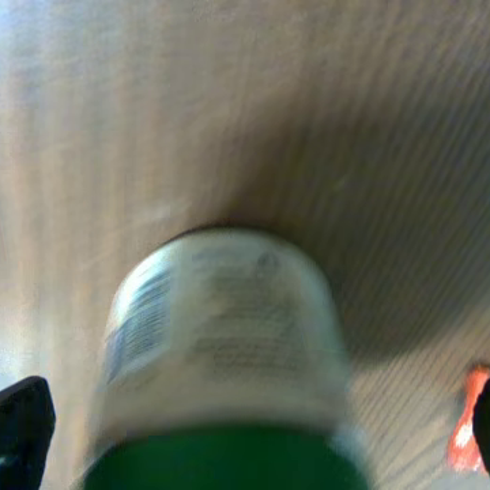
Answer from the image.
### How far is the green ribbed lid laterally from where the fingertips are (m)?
left: 0.005

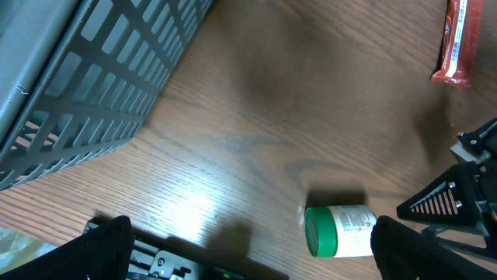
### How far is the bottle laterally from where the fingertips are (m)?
right: 0.112

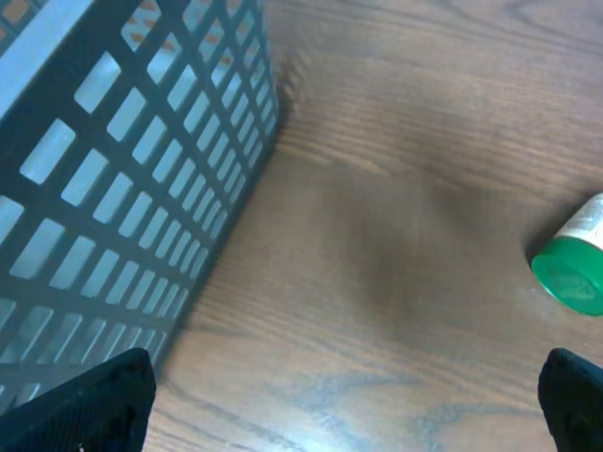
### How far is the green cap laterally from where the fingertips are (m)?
right: 0.173

